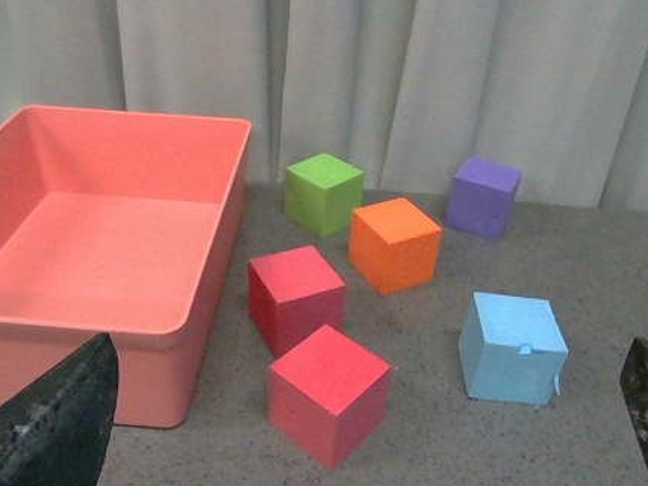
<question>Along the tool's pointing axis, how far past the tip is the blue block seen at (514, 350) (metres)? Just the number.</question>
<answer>0.257</answer>
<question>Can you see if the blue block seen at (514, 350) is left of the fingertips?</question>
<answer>no</answer>
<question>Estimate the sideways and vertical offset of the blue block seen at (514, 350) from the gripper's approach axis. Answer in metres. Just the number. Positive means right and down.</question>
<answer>(0.136, 0.213)</answer>
